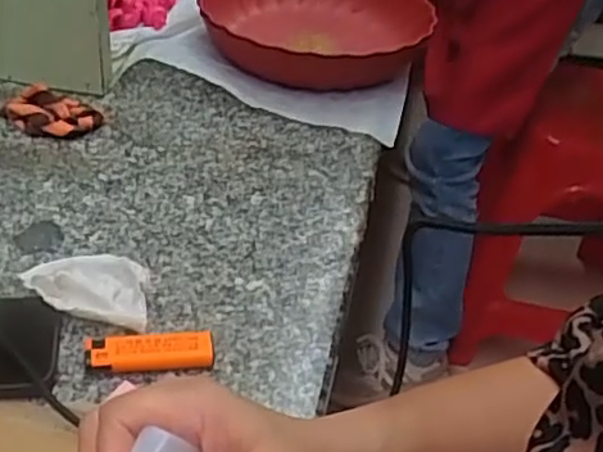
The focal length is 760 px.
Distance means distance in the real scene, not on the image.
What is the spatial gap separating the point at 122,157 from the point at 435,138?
0.71 meters

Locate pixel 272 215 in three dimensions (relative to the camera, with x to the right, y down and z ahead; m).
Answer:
(-0.024, -0.009, 0.611)

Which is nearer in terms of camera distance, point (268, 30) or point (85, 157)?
point (85, 157)

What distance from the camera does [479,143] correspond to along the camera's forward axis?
1.23m

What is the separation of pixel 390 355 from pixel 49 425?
0.98 m

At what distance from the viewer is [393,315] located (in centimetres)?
134.9

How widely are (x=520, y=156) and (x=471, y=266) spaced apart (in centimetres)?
21.7

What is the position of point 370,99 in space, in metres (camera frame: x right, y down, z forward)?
(0.069, -0.128, 0.775)

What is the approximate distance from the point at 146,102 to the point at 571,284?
1397mm

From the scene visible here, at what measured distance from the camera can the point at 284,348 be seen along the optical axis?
502mm

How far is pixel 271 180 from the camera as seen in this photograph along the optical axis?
2.133ft

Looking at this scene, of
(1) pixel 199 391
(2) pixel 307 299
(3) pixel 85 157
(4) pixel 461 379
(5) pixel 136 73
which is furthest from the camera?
(5) pixel 136 73

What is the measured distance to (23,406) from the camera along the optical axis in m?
0.44

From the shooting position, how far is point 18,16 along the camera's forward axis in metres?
0.67

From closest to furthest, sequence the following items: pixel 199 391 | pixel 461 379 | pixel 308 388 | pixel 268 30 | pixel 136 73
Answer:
pixel 199 391 → pixel 461 379 → pixel 308 388 → pixel 136 73 → pixel 268 30

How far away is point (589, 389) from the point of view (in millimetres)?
301

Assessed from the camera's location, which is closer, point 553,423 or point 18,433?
point 553,423

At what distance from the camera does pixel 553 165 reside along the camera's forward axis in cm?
129.1

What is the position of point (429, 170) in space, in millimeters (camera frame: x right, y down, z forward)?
(210, -92, 1270)

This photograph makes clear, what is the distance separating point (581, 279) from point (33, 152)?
1518 mm

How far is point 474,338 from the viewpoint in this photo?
144.4 centimetres

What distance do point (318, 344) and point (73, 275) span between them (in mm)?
177
